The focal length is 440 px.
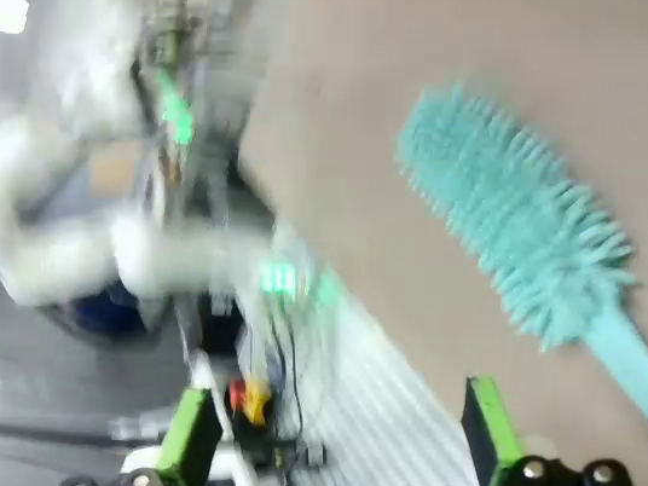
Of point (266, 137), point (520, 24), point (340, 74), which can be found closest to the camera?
point (520, 24)

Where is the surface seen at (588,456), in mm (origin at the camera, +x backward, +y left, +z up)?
(-263, -204, -162)

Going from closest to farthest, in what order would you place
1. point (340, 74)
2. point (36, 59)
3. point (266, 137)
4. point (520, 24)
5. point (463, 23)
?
point (520, 24), point (463, 23), point (340, 74), point (266, 137), point (36, 59)

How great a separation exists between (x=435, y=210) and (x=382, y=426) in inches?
15.43

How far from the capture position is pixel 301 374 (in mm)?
901

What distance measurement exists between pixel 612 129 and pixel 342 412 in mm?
651

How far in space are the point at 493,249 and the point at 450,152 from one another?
0.124 m

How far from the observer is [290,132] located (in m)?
0.826

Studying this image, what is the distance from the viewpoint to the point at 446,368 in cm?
40.9

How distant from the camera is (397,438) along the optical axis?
2.064 feet

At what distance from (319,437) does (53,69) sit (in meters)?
6.125

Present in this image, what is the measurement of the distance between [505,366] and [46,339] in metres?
4.579

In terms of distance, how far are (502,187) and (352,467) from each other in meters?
0.567

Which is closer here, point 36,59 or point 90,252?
point 90,252

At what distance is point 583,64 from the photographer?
1.066ft

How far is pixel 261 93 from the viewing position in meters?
1.012

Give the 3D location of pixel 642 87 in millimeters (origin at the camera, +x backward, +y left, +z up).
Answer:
(-273, -259, 131)

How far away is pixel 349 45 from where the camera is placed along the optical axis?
691mm

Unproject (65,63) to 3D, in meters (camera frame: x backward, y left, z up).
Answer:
(-4.941, 3.554, 2.525)

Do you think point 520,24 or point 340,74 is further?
point 340,74

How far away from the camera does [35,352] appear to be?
3524mm

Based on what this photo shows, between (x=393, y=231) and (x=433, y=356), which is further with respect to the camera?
(x=393, y=231)

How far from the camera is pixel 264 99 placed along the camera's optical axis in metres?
0.994
